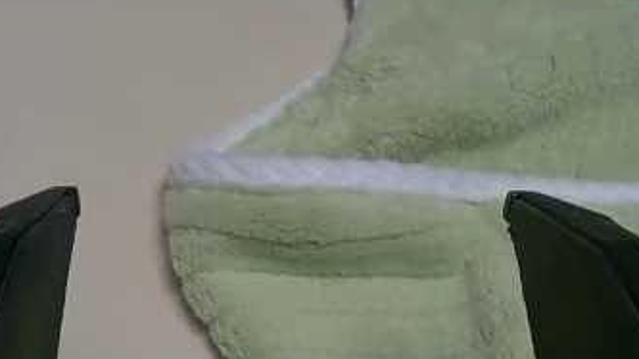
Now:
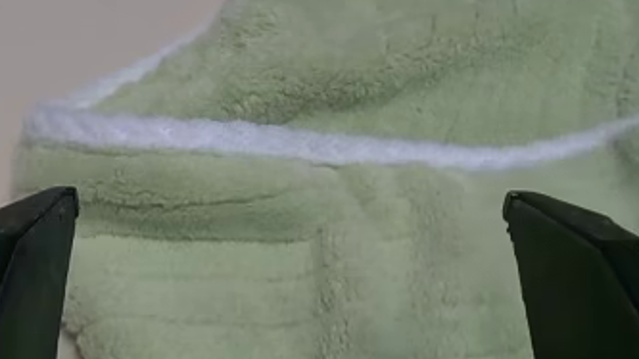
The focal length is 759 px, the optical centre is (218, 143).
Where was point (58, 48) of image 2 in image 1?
[189, 96]
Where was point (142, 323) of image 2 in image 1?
[309, 356]
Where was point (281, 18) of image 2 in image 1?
[404, 60]
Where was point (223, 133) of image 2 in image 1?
[364, 172]
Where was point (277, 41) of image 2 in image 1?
[403, 83]
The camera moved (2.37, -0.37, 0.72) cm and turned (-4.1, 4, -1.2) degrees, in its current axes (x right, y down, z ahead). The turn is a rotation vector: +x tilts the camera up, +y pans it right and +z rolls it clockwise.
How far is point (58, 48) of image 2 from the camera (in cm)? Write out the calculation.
Same point in image 1: (189, 96)
Lens distortion: small
Without the rotation = (189, 96) rotated by (4.1, -4, 1.2) degrees = (137, 40)
Parallax in x = 137 - 58 = 79 px
Pixels from centre = 137 - 218 = -81 px
Depth = (focal length * move right - pixels from centre * move ahead) / parallax = (759 * 2.37 - (-81) * 0.72) / 79 = (1798.83 - (-58.32)) / 79 = 1857.15 / 79 = 23.5 cm
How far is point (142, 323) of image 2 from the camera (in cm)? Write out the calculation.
Same point in image 1: (309, 356)
Lens distortion: small
Without the rotation = (309, 356) rotated by (4.1, -4, 1.2) degrees = (251, 299)
Parallax in x = 251 - 142 = 109 px
Pixels from centre = 251 - 218 = 33 px
Depth = (focal length * move right - pixels from centre * move ahead) / parallax = (759 * 2.37 - 33 * 0.72) / 109 = (1798.83 - 23.76) / 109 = 1775.07 / 109 = 16.3 cm
